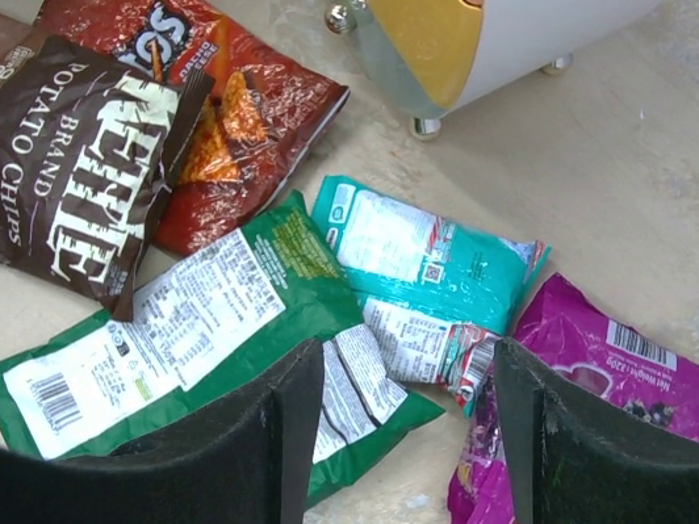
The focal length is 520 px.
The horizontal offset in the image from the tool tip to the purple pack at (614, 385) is 126 mm to the right.
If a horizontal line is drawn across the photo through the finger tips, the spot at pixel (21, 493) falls below it.
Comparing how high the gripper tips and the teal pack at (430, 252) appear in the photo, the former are lower.
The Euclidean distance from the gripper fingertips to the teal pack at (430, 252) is 205 mm.
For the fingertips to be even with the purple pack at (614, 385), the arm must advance 74 mm.
